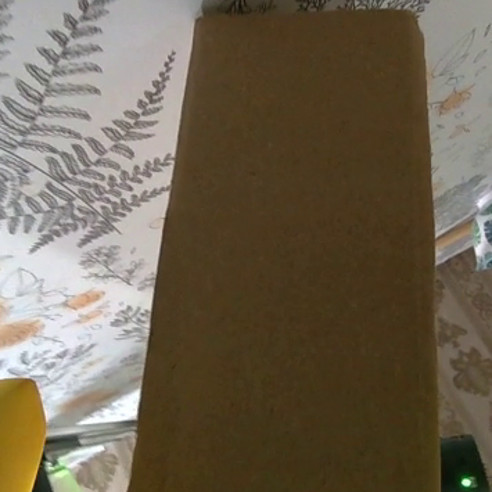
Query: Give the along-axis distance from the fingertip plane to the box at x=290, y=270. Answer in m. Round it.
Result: 0.01 m.
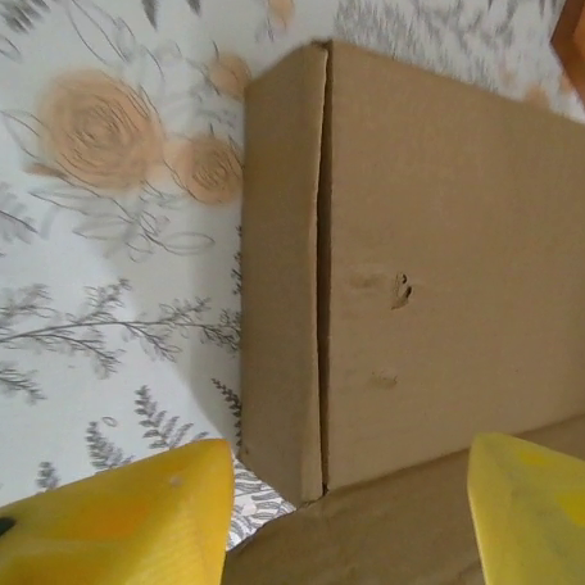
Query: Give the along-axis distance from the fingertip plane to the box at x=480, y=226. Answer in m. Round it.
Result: 0.13 m.
